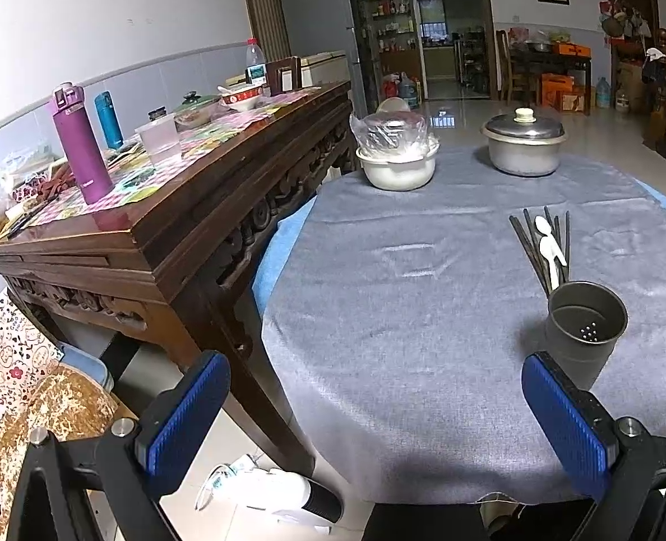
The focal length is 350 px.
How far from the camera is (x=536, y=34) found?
309.7cm

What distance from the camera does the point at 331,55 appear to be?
79.12 inches

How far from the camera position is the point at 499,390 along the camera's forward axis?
306 mm

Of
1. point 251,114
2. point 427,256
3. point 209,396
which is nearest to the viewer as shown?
point 209,396

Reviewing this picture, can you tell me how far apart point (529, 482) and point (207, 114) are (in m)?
1.01

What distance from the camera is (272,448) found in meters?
0.65

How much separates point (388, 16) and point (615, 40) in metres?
3.28

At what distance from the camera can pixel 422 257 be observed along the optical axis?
0.51 metres

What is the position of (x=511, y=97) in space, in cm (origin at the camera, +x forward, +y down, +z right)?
(363.0, -225.7, 228.0)

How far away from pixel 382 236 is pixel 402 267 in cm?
9.6

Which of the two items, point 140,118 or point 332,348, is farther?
point 140,118

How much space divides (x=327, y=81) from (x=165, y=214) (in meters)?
1.93

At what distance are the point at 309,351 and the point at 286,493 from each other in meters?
0.40

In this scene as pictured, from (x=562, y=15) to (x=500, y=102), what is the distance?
167.3cm

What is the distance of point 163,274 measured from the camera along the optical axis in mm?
385

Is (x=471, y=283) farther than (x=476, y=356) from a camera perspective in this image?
Yes

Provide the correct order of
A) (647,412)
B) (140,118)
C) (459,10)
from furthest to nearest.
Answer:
1. (459,10)
2. (140,118)
3. (647,412)

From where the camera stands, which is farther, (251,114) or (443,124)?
(443,124)

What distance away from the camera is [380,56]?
3.91 meters

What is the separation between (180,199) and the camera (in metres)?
0.40

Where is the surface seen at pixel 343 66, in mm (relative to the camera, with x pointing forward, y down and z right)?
(2304, -1550, 43)

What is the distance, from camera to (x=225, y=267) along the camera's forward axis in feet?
1.70

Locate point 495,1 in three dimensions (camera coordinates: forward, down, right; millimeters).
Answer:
(3064, -3493, 2001)
